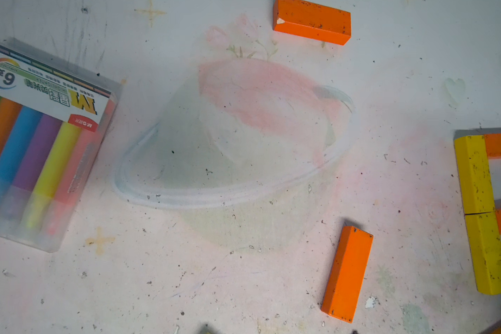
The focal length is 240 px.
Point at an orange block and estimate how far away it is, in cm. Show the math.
Location: (305, 19)
Edge pixels: (273, 11), (350, 29)
Apparent size = √((350 - 273)² + (29 - 11)²) = 79 px
Physical size ≈ 9.1 cm
Depth = focal length × physical size / apparent size = 240 × 9.1 / 79 = 27.6 cm
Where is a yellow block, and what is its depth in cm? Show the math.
Location: (469, 145)
Edge pixels: (468, 136), (479, 212)
Apparent size = √((479 - 468)² + (212 - 136)²) = 77 px
Physical size ≈ 8.7 cm
Depth = focal length × physical size / apparent size = 240 × 8.7 / 77 = 27.1 cm
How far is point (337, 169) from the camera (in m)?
0.266
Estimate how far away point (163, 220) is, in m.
0.227
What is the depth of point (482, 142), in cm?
29.0
